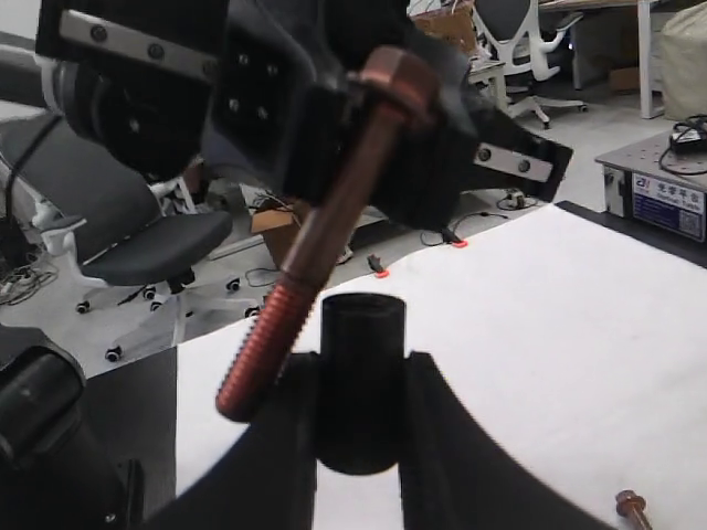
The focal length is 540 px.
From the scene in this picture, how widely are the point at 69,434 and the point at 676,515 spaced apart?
0.450 m

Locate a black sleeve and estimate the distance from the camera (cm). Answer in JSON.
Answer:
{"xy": [363, 370], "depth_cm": 10.9}

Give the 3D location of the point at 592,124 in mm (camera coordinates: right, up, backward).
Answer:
(1448, 726, -3368)

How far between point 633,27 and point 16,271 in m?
4.314

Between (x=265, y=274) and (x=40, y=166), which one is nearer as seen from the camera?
(x=40, y=166)

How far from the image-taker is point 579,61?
3878 mm

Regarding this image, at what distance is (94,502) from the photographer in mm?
454

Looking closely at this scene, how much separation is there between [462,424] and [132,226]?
2.344 metres

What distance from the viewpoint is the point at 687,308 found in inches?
21.43

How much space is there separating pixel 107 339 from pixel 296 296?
2.480m

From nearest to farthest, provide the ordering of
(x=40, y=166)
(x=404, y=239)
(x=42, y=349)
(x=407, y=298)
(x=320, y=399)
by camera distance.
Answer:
(x=320, y=399) < (x=42, y=349) < (x=407, y=298) < (x=40, y=166) < (x=404, y=239)

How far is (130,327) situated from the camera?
2369mm

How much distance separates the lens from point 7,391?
1.377 ft

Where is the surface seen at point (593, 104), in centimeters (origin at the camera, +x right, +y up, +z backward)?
(160.5, 93.7, -371.7)

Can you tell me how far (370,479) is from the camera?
44.7cm

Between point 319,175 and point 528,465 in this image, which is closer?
point 319,175

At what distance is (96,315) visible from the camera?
256.3 cm

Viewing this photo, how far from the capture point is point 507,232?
79.2cm
